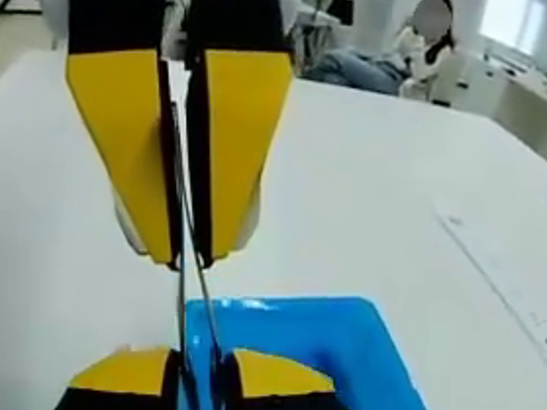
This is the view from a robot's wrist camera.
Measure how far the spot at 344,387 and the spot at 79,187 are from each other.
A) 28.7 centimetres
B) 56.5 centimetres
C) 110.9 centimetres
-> A
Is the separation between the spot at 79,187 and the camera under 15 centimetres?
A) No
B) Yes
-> A
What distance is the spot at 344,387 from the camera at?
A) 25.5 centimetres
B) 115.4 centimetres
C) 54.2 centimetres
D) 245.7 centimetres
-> A
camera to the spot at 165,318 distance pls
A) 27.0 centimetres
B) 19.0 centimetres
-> A
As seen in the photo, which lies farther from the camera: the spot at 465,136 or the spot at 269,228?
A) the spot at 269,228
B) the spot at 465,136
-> B
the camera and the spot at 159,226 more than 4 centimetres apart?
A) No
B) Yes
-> B
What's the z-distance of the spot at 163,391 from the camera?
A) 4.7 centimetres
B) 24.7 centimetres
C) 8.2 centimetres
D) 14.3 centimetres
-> C
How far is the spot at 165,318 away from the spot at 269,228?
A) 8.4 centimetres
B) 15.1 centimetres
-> B
